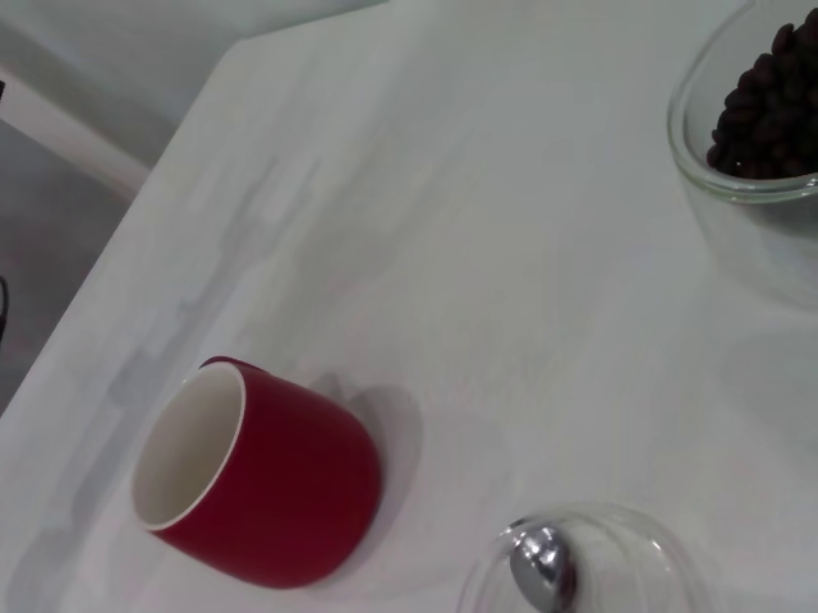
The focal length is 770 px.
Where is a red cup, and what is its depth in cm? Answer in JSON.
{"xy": [262, 485], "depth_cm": 31.4}
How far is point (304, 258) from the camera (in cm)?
51.1
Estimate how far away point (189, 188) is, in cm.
72.1
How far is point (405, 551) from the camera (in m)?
0.333
